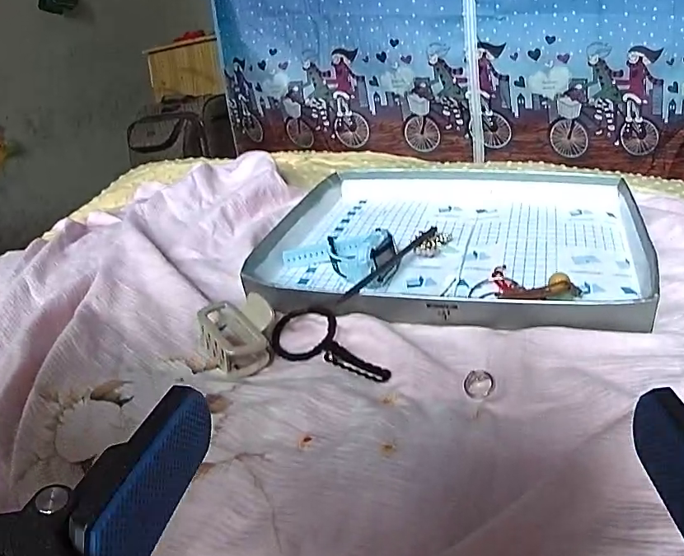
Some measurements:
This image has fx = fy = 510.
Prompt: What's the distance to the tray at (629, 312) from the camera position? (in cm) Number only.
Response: 32.1

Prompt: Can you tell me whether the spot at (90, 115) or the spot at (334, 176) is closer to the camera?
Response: spot at (334, 176)

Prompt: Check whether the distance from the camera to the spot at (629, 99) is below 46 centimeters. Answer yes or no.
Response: No.

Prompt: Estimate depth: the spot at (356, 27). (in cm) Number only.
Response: 115.8

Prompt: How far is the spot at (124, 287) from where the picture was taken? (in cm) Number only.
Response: 44.5

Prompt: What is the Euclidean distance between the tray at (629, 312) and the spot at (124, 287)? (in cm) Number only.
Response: 42.7

